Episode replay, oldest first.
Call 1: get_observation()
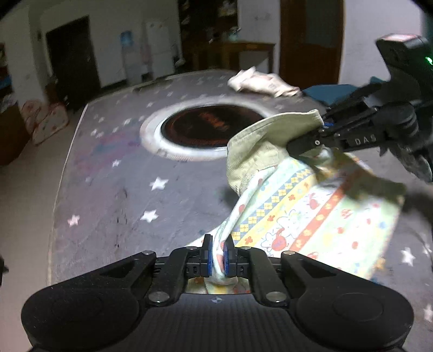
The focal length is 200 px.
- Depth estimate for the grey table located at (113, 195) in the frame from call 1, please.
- 26.5 centimetres
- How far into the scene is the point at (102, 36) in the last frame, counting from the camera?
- 284.3 centimetres
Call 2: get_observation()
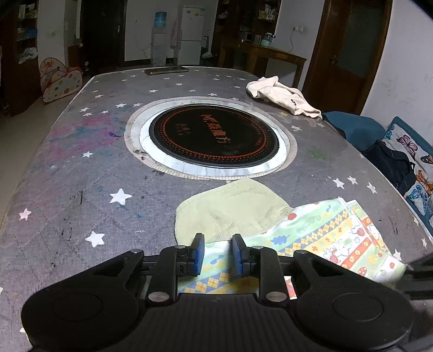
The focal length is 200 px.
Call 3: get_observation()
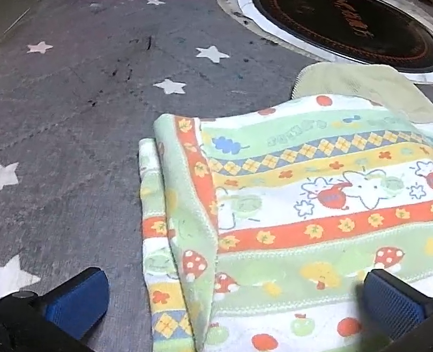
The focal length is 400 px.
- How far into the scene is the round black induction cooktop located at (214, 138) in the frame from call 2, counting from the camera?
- 33.2 centimetres
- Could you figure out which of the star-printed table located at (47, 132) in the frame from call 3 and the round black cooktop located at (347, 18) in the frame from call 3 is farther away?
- The round black cooktop
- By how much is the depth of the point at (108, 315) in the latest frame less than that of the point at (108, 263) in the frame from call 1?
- 3.7 centimetres
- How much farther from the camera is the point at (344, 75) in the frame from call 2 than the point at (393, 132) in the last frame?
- 147.5 centimetres
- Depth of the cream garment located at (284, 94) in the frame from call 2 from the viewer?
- 47.9 centimetres
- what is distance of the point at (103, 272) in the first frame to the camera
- 6.9 centimetres
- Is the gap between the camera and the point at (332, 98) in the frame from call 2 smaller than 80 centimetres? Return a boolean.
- False
